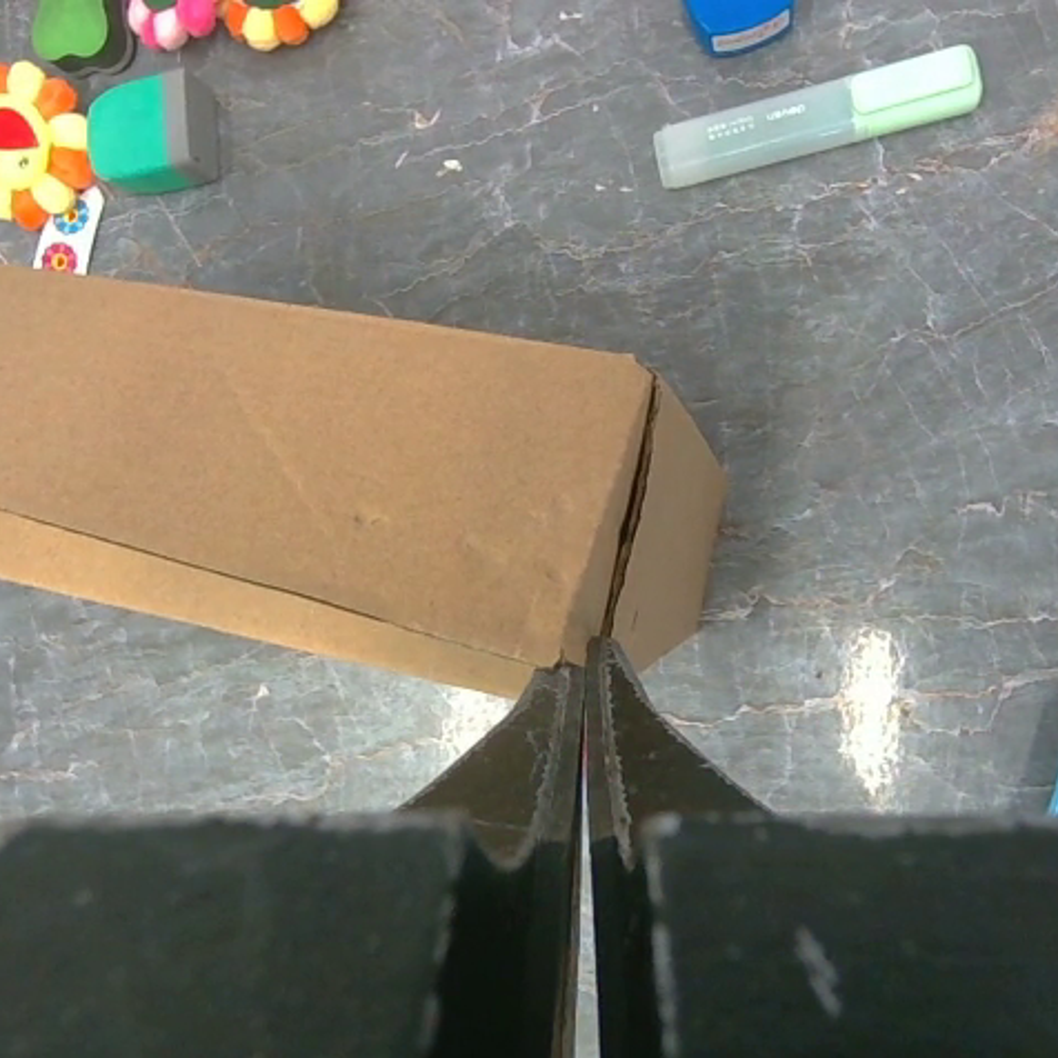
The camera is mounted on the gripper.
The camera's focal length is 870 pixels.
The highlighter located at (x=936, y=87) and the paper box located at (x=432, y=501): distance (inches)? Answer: 10.3
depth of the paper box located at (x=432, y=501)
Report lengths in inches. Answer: 6.1
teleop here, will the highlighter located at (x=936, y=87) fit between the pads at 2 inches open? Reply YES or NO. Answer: YES
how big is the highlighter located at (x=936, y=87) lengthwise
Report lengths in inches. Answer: 4.5
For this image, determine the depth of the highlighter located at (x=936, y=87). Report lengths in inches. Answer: 12.0
